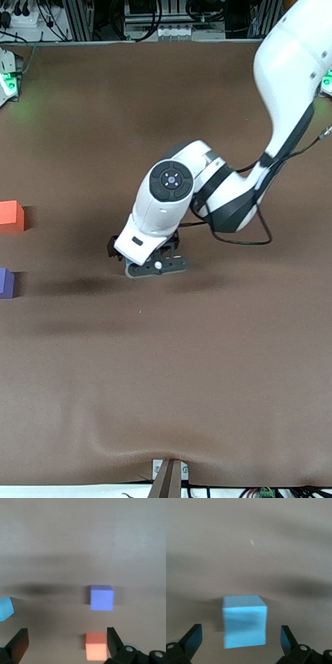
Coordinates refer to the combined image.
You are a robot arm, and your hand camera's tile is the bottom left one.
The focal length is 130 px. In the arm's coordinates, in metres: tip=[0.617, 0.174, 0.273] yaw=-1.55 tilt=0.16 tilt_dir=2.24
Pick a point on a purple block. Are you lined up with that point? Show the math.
Purple block: pixel (102, 599)
Where the gripper would land: (83, 582)
Gap right in the picture ≈ 0.056 m
Gap up in the picture ≈ -0.033 m
Picture right, in the arm's axes = (cos(yaw), sin(yaw)) = (cos(-1.55), sin(-1.55)) = (0.021, -1.000)
Picture up, in the arm's axes = (-sin(yaw), cos(yaw)) = (1.000, 0.021)
Move = gap right · picture right + gap up · picture up = 0.056 · (0.021, -1.000) + (-0.033) · (1.000, 0.021) = (-0.032, -0.057) m
New position = tip + move = (0.617, 0.174) + (-0.032, -0.057) = (0.585, 0.117) m
Distance to move = √((-0.032)² + (-0.057)²) = 0.065 m
Lined up (within 0.02 m)? 0.065 ≥ 0.02, so no
